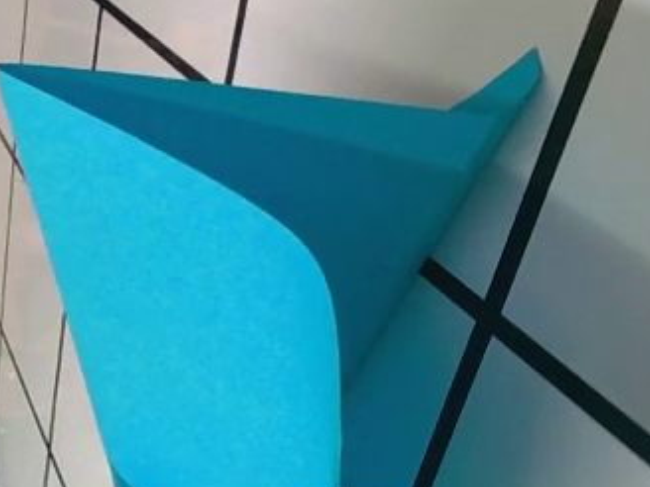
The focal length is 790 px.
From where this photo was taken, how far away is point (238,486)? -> 129 millimeters
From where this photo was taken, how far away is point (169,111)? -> 111 millimeters
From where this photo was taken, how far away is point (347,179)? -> 110 millimeters
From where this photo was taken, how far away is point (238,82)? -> 190 millimeters
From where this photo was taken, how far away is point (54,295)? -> 333 millimeters
